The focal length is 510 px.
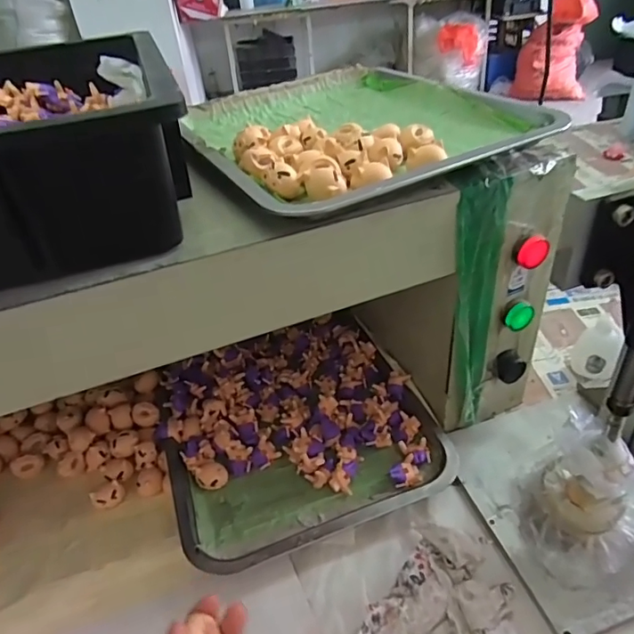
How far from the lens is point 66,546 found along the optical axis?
18.07 inches

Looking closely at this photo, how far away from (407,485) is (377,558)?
0.071m

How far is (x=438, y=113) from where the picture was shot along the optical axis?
1.611ft

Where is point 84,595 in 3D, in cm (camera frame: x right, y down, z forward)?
(-19.5, 23.3, 42.5)

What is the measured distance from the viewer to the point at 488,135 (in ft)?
1.385

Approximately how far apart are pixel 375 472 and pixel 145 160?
348 mm

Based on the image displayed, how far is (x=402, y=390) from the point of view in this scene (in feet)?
1.796

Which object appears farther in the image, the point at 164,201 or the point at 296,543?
the point at 296,543

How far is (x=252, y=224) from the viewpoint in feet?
1.147

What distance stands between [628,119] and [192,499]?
3.760 feet

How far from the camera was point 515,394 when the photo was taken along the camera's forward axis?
0.548 metres

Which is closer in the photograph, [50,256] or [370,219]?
[50,256]

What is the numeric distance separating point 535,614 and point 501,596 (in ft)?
0.089

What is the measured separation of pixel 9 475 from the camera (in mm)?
518

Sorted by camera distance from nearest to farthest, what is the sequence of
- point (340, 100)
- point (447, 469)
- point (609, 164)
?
1. point (447, 469)
2. point (340, 100)
3. point (609, 164)

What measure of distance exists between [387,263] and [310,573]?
342 mm

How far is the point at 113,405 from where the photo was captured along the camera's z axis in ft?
1.777

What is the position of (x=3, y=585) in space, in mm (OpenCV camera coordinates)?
(-270, 231, 435)

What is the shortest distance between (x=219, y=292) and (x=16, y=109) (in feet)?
0.882

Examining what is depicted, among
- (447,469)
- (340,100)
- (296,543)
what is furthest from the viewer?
(340,100)

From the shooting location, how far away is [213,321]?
0.615 meters

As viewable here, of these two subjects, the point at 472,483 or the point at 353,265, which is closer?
the point at 472,483

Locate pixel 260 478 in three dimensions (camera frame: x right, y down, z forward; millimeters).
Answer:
(-56, 159, 498)
